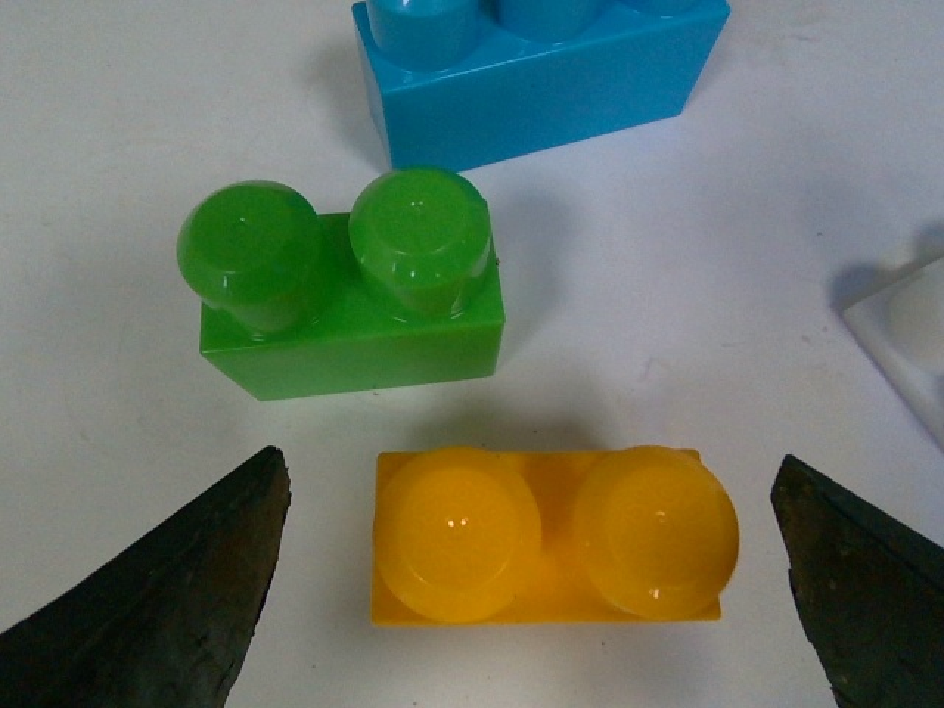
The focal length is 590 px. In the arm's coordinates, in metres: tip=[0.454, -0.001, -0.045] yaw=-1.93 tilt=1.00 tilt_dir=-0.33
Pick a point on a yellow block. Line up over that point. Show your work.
Yellow block: at (549, 536)
Where the gripper would land: (528, 477)
Offset right in the image ≈ 0.003 m
Offset up in the image ≈ -0.011 m
Image right, in the arm's axes = (cos(yaw), sin(yaw)) = (cos(-1.93), sin(-1.93)) = (-0.352, -0.936)
Image up, in the arm's axes = (-sin(yaw), cos(yaw)) = (0.936, -0.352)
Move = offset right · image right + offset up · image up = 0.003 · (-0.352, -0.936) + (-0.011) · (0.936, -0.352) = (-0.011, 0.001) m
Target = tip + move = (0.454, -0.001) + (-0.011, 0.001) = (0.443, 0.000) m
Distance to move = √((-0.011)² + 0.001²) = 0.011 m
Already lined up (within 0.02 m)? 0.011 < 0.02, so yes
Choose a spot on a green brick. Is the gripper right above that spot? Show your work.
Green brick: at (356, 288)
Where the gripper would land: (528, 477)
Offset right in the image ≈ -0.034 m
Offset up in the image ≈ 0.039 m
Image right, in the arm's axes = (cos(yaw), sin(yaw)) = (cos(-1.93), sin(-1.93)) = (-0.352, -0.936)
Image up, in the arm's axes = (-sin(yaw), cos(yaw)) = (0.936, -0.352)
Move = offset right · image right + offset up · image up = -0.034 · (-0.352, -0.936) + 0.039 · (0.936, -0.352) = (0.048, 0.018) m
Target = tip + move = (0.454, -0.001) + (0.048, 0.018) = (0.502, 0.017) m
Distance to move = √(0.048² + 0.018²) = 0.051 m
Lined up (within 0.02 m)? 0.051 ≥ 0.02, so no
